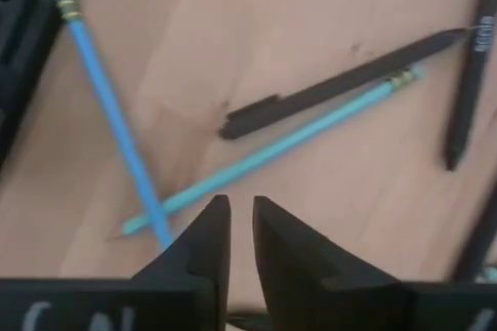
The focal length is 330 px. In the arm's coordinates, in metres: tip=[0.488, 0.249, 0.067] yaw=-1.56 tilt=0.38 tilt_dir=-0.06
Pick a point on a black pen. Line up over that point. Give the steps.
Black pen: pixel (479, 46)
Going straight down, the gripper lands at: (221, 199)
Error right in the image ≈ 0.135 m
Error up in the image ≈ 0.081 m
Image right, in the arm's axes = (cos(yaw), sin(yaw)) = (cos(-1.56), sin(-1.56)) = (0.011, -1.000)
Image up, in the arm's axes = (-sin(yaw), cos(yaw)) = (1.000, 0.011)
Move = error right * image right + error up * image up = 0.135 * (0.011, -1.000) + 0.081 * (1.000, 0.011) = (0.082, -0.134) m
Target = tip + move = (0.488, 0.249) + (0.082, -0.134) = (0.570, 0.115) m
Length of the move = sqrt(0.082^2 + (-0.134)^2) = 0.157 m
Already lined up (within 0.02 m)? 0.157 >= 0.02, so no
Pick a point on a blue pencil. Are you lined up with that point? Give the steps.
Blue pencil: pixel (229, 174)
Going straight down, the gripper lands at: (221, 199)
Error right in the image ≈ 0.003 m
Error up in the image ≈ 0.013 m
Image right, in the arm's axes = (cos(yaw), sin(yaw)) = (cos(-1.56), sin(-1.56)) = (0.011, -1.000)
Image up, in the arm's axes = (-sin(yaw), cos(yaw)) = (1.000, 0.011)
Move = error right * image right + error up * image up = 0.003 * (0.011, -1.000) + 0.013 * (1.000, 0.011) = (0.013, -0.003) m
Target = tip + move = (0.488, 0.249) + (0.013, -0.003) = (0.501, 0.246) m
Length of the move = sqrt(0.013^2 + (-0.003)^2) = 0.013 m
Lined up (within 0.02 m)? 0.013 < 0.02, so yes
